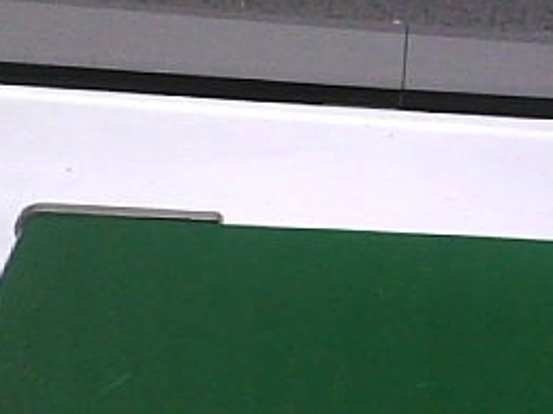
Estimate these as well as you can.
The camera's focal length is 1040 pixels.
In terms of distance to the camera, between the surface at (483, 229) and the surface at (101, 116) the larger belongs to the surface at (101, 116).
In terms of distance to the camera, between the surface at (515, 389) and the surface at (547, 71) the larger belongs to the surface at (547, 71).
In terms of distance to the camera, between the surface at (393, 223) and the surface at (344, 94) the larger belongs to the surface at (344, 94).
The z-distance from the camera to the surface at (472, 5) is 22.3 inches.
